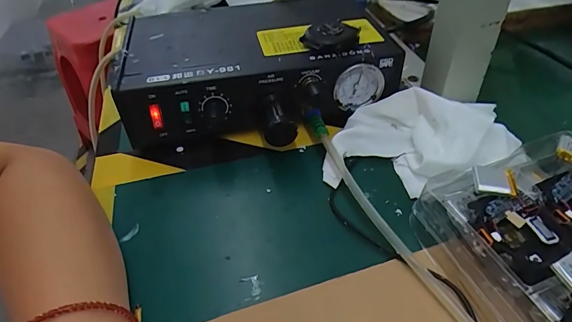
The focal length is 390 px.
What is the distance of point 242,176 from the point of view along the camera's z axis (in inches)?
12.05

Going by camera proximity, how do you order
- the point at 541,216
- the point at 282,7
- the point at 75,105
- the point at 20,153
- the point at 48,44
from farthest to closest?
the point at 48,44 → the point at 75,105 → the point at 282,7 → the point at 20,153 → the point at 541,216

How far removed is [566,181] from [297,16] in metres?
0.327

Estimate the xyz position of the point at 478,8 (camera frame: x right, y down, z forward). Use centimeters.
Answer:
(15.0, -11.8, 30.1)

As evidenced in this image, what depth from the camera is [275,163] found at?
31.8 cm

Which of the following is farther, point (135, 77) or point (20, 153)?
point (135, 77)

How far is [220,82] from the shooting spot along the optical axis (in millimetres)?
303

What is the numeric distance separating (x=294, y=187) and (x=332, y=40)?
0.433ft

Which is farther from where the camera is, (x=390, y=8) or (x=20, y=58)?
(x=20, y=58)

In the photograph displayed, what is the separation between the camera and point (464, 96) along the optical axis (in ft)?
1.155

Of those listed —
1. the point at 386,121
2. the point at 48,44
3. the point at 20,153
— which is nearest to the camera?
the point at 20,153

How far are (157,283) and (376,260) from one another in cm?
14.4

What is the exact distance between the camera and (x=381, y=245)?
10.03 inches

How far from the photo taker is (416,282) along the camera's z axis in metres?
0.230

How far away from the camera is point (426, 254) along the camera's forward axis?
247 mm

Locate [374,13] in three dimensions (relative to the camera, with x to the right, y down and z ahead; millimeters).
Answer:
(123, -205, 537)

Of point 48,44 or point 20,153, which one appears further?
point 48,44

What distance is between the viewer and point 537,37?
1.688 ft

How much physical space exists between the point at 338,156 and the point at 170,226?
13.4cm

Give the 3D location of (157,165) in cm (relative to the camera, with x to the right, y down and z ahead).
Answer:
(-10.6, 0.4, 31.8)

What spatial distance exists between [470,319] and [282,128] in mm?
175

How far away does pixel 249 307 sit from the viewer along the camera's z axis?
0.745 feet

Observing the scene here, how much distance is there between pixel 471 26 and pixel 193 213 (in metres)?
0.262
